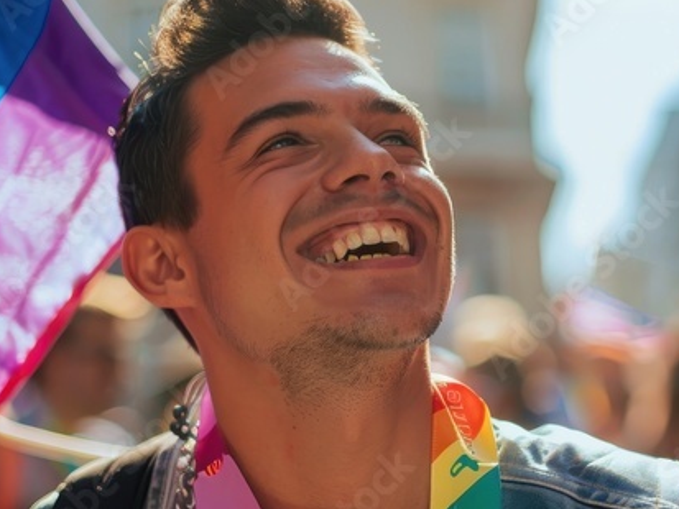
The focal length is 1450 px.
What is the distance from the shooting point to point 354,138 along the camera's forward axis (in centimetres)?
272

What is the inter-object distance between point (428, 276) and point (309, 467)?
0.43 meters

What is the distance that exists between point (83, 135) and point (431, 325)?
119 cm

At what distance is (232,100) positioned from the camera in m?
2.85

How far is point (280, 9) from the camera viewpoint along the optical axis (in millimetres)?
2998

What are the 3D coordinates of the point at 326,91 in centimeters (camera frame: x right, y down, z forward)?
(-2, -31, 279)

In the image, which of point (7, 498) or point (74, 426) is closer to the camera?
point (7, 498)

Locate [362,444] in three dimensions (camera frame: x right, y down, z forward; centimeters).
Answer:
(4, 35, 270)

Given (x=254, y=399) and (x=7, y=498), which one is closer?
(x=254, y=399)

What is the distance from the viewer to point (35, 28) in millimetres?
3363

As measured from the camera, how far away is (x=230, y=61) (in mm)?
2924

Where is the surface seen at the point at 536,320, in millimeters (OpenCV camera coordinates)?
(1569, 531, 11460)

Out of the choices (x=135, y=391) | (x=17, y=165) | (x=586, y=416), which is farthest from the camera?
(x=135, y=391)

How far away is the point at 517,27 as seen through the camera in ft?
106

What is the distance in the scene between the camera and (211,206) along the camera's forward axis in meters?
2.81

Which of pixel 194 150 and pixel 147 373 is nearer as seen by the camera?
pixel 194 150

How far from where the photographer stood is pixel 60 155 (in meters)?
3.39

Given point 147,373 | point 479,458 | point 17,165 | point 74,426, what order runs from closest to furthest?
point 479,458 → point 17,165 → point 74,426 → point 147,373

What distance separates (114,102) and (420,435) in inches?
46.6

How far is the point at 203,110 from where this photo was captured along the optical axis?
114 inches

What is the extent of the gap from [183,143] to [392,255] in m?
0.52

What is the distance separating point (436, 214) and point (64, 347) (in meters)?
2.86

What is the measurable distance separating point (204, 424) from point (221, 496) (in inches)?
9.3
